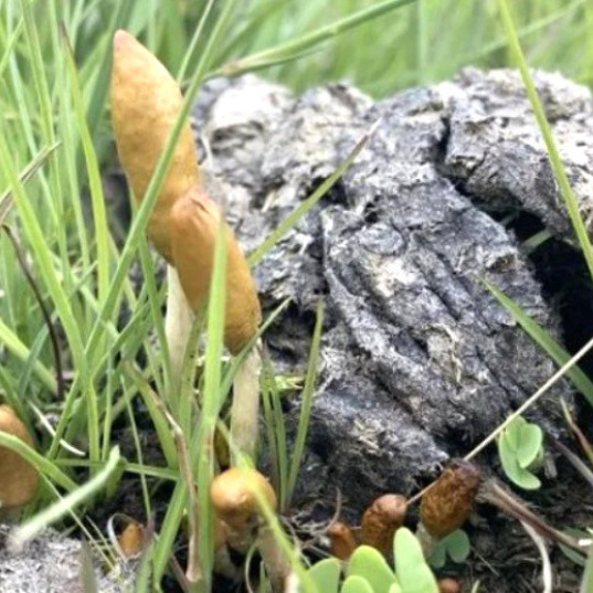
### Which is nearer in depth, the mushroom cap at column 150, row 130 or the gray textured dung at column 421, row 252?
mushroom cap

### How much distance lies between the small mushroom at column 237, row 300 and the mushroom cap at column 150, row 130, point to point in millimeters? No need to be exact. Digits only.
35

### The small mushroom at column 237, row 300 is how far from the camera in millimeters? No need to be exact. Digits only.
297

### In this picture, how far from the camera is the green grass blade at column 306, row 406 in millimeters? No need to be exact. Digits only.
318

